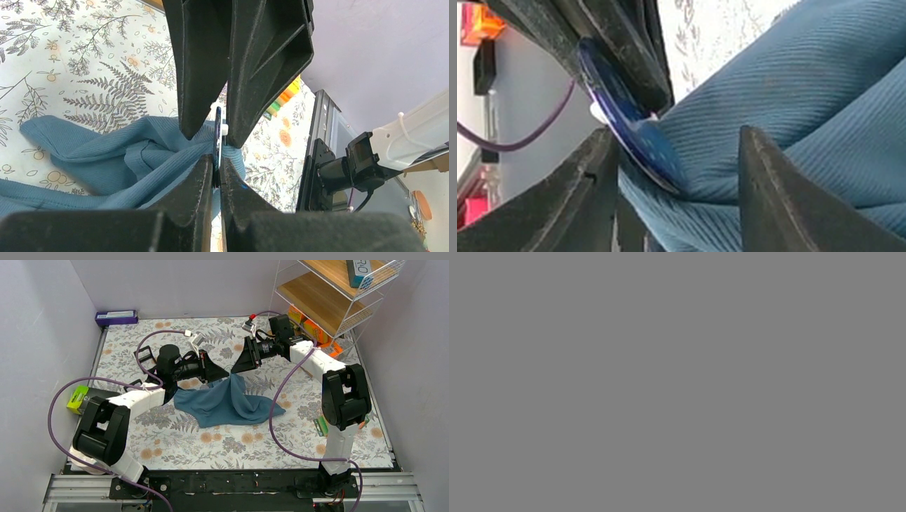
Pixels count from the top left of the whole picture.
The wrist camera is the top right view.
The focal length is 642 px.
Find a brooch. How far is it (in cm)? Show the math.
Pixel: (638, 127)
Opposite edges: (580, 40), (680, 195)
Span in the image = sqrt((680 - 580)^2 + (195 - 40)^2) = 184 px
True span ≈ 4.5 cm
Distance from the camera = focal length * true span / span in the image = 642 * 4.5 / 184 = 15.7 cm
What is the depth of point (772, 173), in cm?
10.9
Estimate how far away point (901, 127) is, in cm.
21.2
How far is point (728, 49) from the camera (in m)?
0.454
